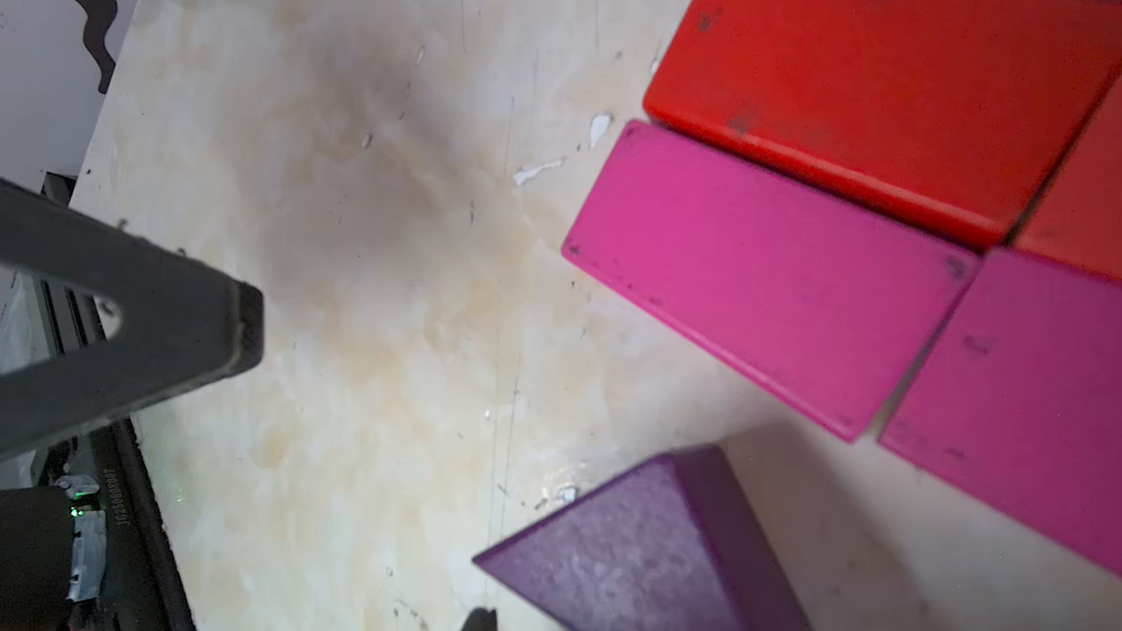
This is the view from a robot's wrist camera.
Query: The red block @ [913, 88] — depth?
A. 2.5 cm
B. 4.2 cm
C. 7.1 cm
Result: C. 7.1 cm
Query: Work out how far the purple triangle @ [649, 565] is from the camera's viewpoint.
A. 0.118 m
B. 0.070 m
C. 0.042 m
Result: B. 0.070 m
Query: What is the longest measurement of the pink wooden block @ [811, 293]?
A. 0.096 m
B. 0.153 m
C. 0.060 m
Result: C. 0.060 m
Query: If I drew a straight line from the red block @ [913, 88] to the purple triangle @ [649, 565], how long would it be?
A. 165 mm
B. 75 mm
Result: B. 75 mm
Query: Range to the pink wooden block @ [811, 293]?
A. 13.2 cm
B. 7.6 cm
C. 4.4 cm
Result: B. 7.6 cm
